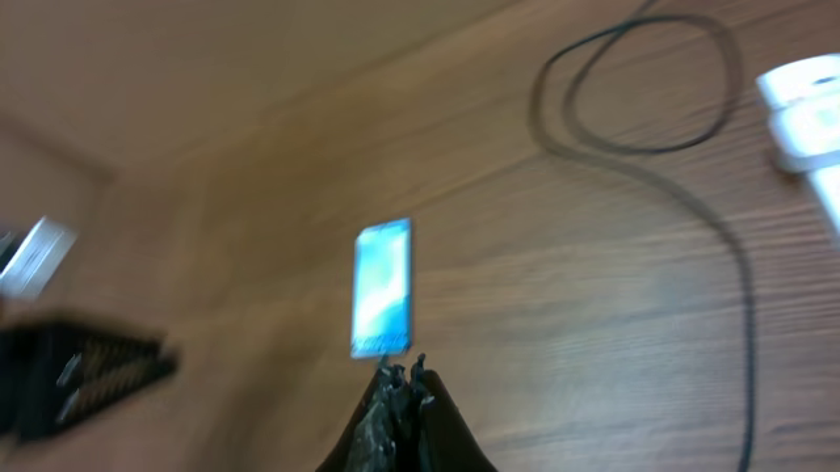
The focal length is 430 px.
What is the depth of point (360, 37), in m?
0.644
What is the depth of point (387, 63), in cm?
67.3
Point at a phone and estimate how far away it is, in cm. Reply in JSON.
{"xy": [381, 333], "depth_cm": 48.3}
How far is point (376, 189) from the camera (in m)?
0.581
